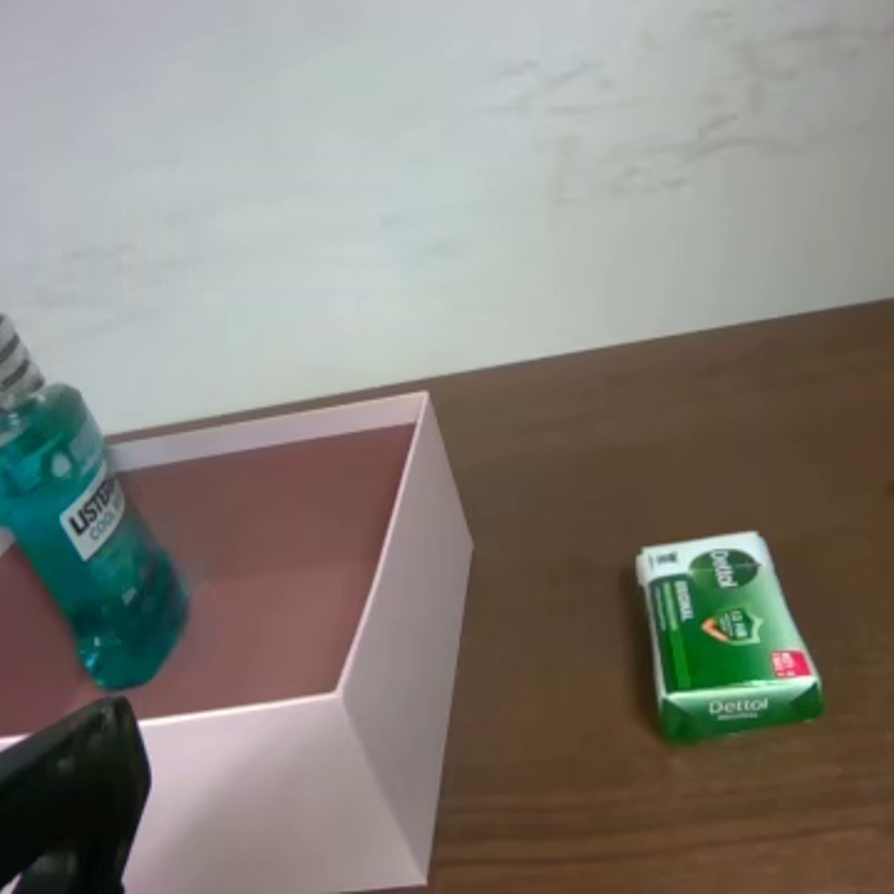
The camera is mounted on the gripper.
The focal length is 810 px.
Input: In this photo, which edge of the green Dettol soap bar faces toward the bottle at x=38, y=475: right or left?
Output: left
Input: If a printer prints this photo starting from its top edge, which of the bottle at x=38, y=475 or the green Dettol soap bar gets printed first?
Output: the bottle
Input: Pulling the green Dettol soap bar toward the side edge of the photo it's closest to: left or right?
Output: right
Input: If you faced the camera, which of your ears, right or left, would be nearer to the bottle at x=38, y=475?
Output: right
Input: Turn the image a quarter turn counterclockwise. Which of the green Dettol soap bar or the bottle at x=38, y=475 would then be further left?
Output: the bottle
